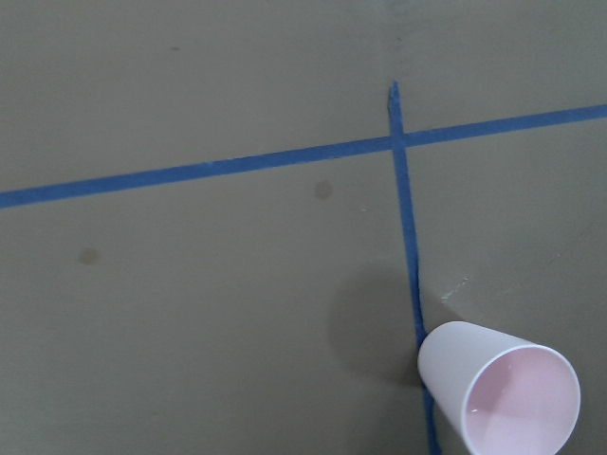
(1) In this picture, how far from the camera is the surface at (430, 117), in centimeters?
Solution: around 26.9 centimeters
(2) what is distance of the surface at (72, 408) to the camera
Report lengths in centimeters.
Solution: around 26.3 centimeters
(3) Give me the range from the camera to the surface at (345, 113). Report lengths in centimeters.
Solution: around 26.2 centimeters
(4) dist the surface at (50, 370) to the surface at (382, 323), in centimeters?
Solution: around 20.3 centimeters
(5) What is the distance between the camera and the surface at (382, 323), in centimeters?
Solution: around 28.5 centimeters
